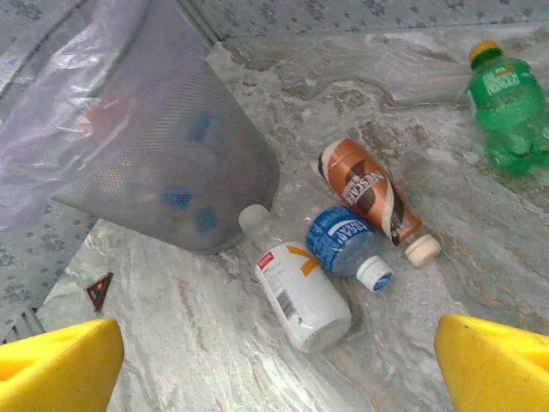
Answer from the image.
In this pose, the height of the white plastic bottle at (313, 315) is 3 in.
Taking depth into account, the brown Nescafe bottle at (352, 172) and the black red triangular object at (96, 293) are 19 in apart.
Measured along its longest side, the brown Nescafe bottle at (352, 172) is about 6 in.
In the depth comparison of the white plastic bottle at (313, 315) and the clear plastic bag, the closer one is the clear plastic bag.
